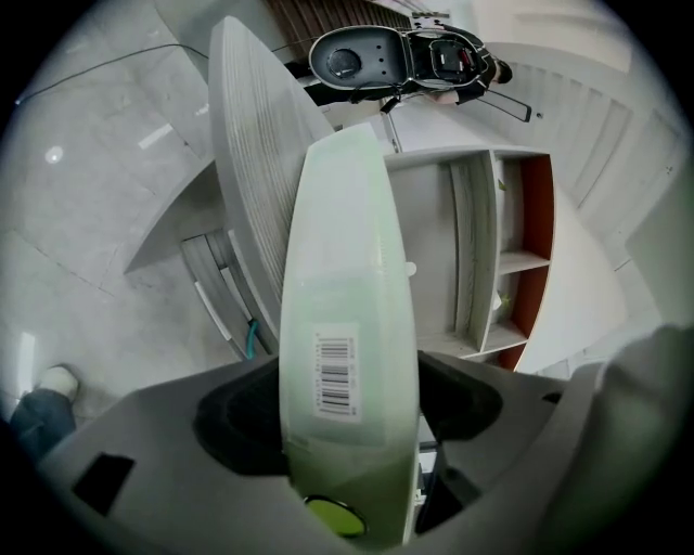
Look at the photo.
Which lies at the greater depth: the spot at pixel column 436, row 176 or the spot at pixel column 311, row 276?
the spot at pixel column 436, row 176

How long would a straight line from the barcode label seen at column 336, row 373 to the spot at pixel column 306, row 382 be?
about 1.8 centimeters

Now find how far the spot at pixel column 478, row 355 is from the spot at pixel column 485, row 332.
about 10.7 centimeters

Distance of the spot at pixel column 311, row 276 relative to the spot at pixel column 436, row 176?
about 49.3 centimeters

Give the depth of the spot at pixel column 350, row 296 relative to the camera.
about 8.0 centimeters

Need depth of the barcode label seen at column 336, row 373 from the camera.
about 7.2 centimeters

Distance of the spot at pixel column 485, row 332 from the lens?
about 41.4 centimeters

